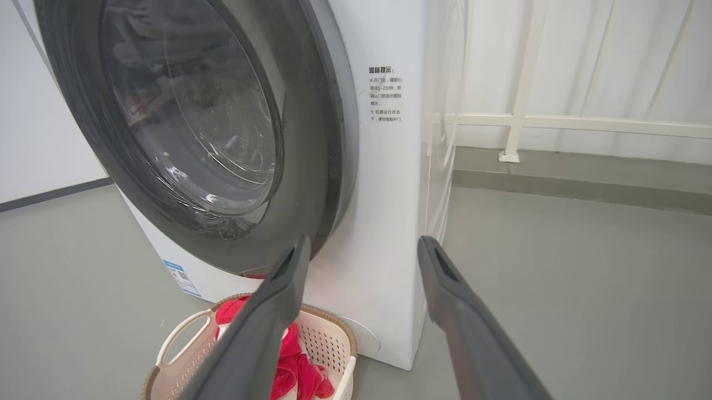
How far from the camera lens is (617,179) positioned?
2.956 ft

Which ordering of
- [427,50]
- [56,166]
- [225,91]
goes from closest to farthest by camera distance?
1. [427,50]
2. [225,91]
3. [56,166]

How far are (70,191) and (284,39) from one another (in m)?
1.98

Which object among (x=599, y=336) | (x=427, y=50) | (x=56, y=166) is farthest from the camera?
(x=56, y=166)

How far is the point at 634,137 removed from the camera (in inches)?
39.81

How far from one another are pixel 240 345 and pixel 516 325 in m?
0.66

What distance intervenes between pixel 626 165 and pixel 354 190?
1.24 metres

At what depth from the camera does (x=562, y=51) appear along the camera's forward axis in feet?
2.99

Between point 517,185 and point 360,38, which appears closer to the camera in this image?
point 360,38

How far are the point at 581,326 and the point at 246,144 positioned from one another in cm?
74.1

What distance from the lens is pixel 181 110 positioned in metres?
0.43

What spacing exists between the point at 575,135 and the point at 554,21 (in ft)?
1.49

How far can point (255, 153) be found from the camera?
0.41 m

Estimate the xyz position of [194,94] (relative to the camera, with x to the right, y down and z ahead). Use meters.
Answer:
(-0.241, -0.194, 0.402)

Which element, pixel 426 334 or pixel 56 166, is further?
pixel 56 166

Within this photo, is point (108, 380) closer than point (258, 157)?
No

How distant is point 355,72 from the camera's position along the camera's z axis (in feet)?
0.81

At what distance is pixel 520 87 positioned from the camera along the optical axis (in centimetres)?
96.3

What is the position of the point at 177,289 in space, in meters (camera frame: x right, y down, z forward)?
(-0.510, 0.189, 0.776)

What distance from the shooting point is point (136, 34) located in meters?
0.34

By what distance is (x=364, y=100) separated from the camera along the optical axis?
0.26 m

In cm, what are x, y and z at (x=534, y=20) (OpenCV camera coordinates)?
(58.3, -66.0, 84.4)

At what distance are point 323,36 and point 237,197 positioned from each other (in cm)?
30.0
